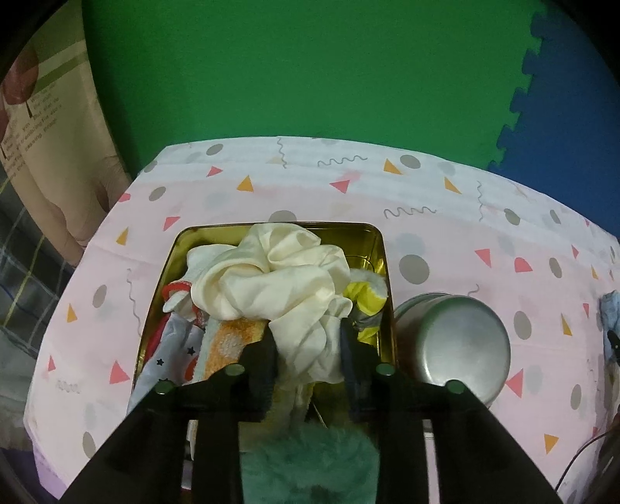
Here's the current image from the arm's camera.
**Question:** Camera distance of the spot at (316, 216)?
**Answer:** Depth: 25.3 cm.

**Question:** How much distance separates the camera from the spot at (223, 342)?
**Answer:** Estimated at 11.1 cm.

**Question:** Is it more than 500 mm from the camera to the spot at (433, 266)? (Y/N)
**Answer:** N

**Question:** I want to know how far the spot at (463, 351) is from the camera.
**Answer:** That's 12.9 cm.

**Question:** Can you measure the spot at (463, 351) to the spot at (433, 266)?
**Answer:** It comes to 10.2 cm.

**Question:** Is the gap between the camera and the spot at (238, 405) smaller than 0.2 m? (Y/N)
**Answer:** Y

